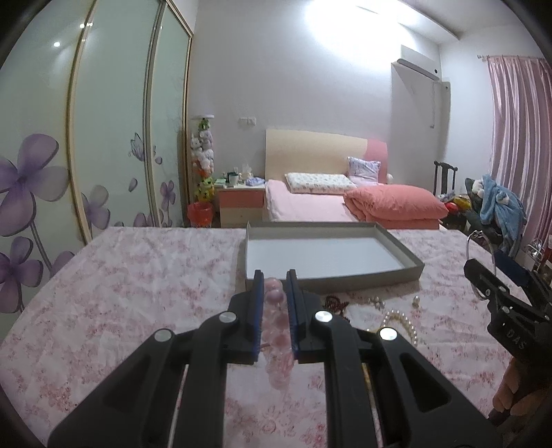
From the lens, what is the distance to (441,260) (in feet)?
1.32

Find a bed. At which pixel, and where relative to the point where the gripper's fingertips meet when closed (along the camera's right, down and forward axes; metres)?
(311, 207), offset (0.271, -0.172, 1.486)

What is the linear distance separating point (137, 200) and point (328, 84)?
2258 mm

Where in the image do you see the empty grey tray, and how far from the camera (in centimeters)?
(335, 281), 30.6 centimeters

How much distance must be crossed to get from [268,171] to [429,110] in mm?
2596

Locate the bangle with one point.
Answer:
(467, 246)

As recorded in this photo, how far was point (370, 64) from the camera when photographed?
1899mm

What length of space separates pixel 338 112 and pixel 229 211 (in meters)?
1.67

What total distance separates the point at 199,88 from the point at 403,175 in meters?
2.81

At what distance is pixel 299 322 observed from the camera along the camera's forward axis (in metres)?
0.07

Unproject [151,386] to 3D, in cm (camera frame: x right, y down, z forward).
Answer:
(-3.4, 4.5, 3.8)

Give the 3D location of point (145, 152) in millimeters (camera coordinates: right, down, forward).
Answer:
(-959, -538, 1286)

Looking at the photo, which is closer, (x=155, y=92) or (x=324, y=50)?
(x=155, y=92)

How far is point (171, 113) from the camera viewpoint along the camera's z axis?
1626 mm

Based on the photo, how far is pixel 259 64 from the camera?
6.054 feet

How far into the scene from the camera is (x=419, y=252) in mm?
441

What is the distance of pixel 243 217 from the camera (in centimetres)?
214.6

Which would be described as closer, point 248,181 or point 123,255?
point 123,255

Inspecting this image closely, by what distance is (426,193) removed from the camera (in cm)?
131.5

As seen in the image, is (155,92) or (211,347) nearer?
(211,347)

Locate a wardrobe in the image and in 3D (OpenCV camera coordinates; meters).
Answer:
(104, 138), at (-0.920, -0.465, 0.784)
